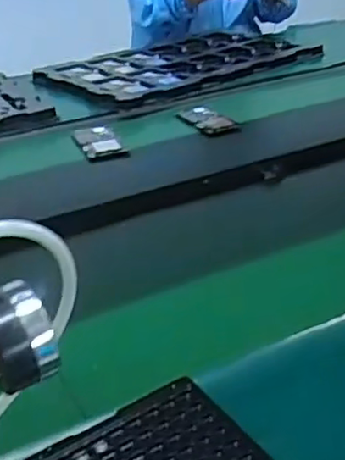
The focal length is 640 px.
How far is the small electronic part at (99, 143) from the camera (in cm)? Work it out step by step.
Endpoints: (72, 133), (127, 153)
Actual size: about 9.4 cm
Size in pixels = sqrt((127 - 72)^2 + (153 - 133)^2) = 59 px
Distance = focal length * actual size / size in pixels = 640 * 9.4 / 59 = 102.0 cm
